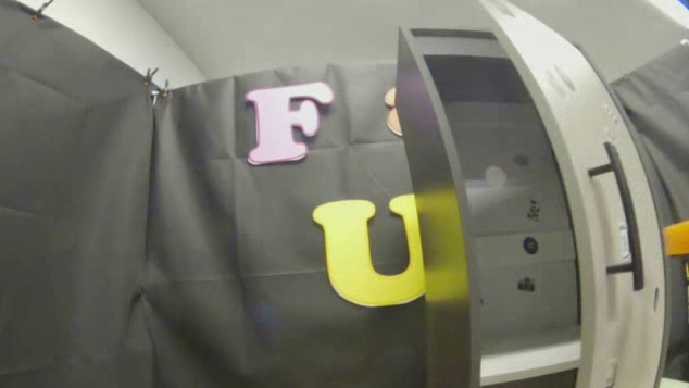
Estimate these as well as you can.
Camera-to-spot at pixel 192,5 range? Answer in mm. Return JSON.
Answer:
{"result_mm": 1978}
If I'm looking through this camera, how far away is the spot at pixel 524,114? Answer in mm. Return JSON.
Answer:
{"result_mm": 843}
Looking at this photo, is the spot at pixel 370,191 or the spot at pixel 168,57 farther from where the picture was taken? Return JSON.
Answer:
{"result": "spot at pixel 168,57"}
Give the depth of the spot at pixel 342,13 relative to the camera. Answer in mm. Return JSON.
Answer:
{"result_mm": 2283}
Under 540 mm from the camera, the spot at pixel 175,120? Return JSON.
Answer:
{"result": false}
Is the spot at pixel 44,163 at less than 330 mm from the camera? Return JSON.
Answer:
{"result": false}
